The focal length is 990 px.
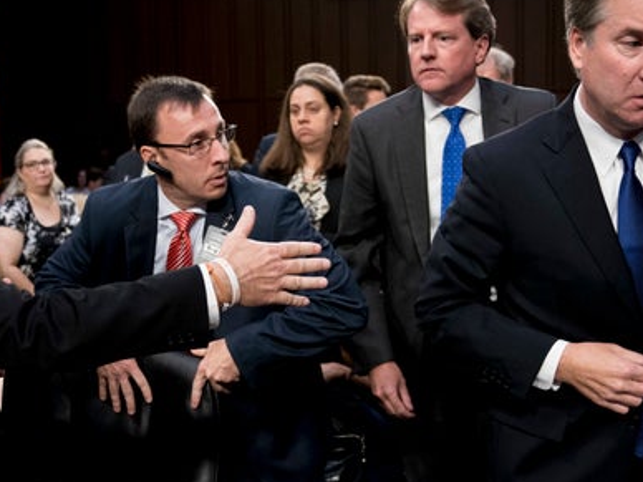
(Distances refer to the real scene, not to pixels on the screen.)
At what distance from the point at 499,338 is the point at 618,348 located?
192 millimetres

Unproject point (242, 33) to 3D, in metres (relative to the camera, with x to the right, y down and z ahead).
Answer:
(-0.95, -2.48, 12.01)

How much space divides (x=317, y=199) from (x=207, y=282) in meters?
2.48

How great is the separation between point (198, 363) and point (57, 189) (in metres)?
3.85

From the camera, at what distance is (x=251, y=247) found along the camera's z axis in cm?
165

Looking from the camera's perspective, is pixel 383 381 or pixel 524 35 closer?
pixel 383 381

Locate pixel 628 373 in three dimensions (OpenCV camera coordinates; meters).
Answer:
(0.47, 0.20, 1.49)

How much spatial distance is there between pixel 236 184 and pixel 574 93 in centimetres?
102

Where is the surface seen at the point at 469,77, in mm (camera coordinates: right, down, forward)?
(372, -411, 2507)

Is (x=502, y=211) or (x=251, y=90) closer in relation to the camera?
(x=502, y=211)

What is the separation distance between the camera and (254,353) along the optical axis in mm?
2171

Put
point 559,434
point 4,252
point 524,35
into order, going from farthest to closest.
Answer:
point 524,35 > point 4,252 > point 559,434

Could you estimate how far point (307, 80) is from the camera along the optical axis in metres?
4.09

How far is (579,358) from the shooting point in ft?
5.04

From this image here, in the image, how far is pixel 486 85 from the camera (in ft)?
8.39

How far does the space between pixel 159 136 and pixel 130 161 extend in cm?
320

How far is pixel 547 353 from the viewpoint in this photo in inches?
62.1

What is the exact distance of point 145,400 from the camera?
6.42 feet

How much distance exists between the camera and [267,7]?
1187cm

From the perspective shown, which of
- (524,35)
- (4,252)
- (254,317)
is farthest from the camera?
(524,35)

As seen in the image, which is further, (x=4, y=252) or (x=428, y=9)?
(x=4, y=252)

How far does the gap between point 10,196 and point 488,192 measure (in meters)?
4.28

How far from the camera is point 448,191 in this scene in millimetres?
2449
